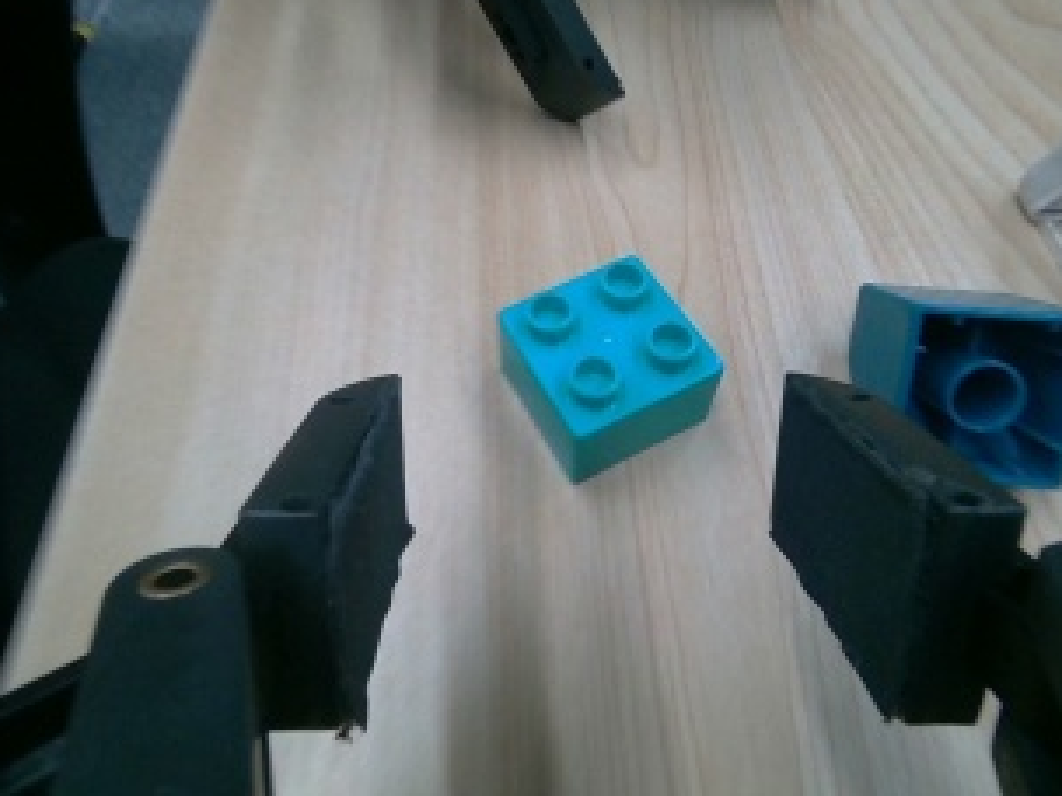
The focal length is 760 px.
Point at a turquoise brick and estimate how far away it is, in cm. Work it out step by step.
Pixel: (613, 368)
Edge pixels: (569, 280), (652, 445)
Apparent span = sqrt((652 - 569)**2 + (445 - 280)**2) = 185 px
Physical span ~ 3.6 cm
Distance from the camera = focal length * physical span / apparent span = 760 * 3.6 / 185 = 14.8 cm
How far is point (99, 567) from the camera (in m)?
0.140
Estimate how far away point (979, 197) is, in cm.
18.6
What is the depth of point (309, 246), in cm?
18.1
